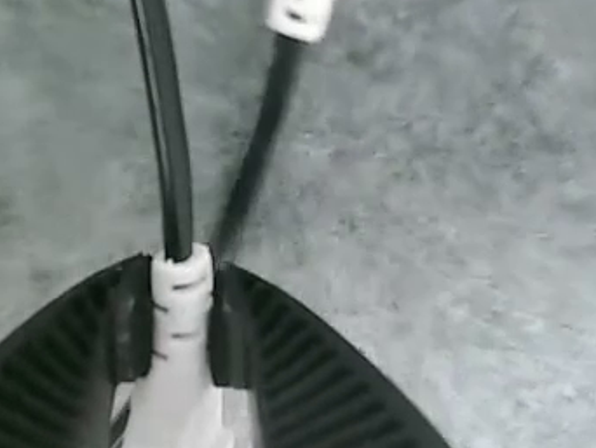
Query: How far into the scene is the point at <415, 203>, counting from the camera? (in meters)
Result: The camera is 0.162 m from the point at <415, 203>.
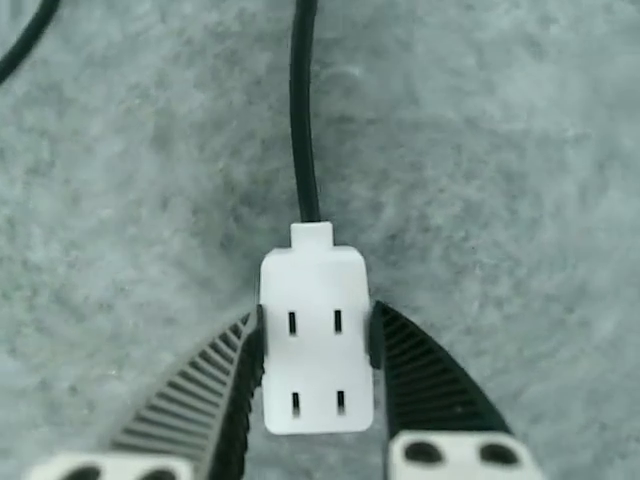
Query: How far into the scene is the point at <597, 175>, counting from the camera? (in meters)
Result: The camera is 0.129 m from the point at <597, 175>.
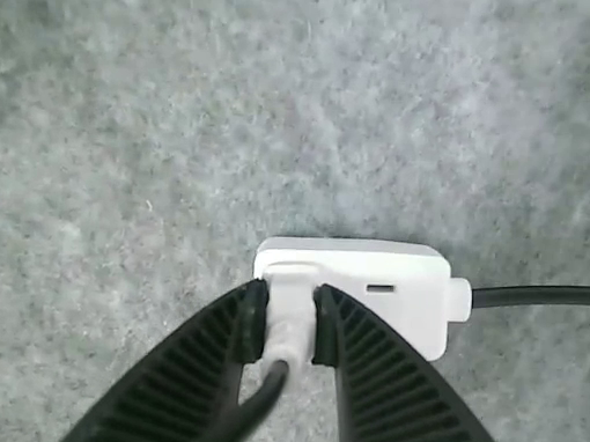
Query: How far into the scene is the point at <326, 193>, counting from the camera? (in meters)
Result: The camera is 0.142 m from the point at <326, 193>.
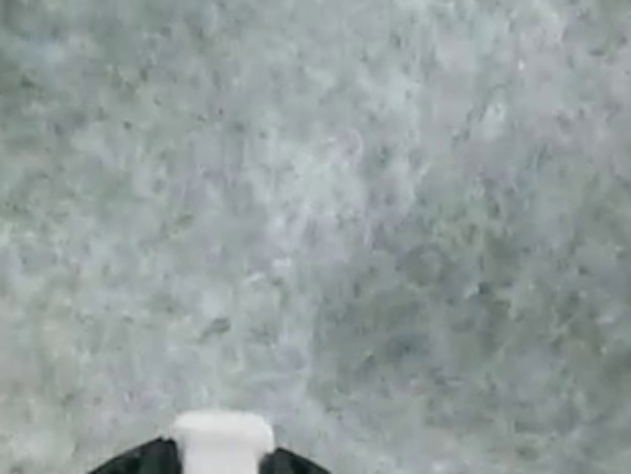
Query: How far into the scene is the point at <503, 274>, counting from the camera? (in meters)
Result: The camera is 0.180 m from the point at <503, 274>.
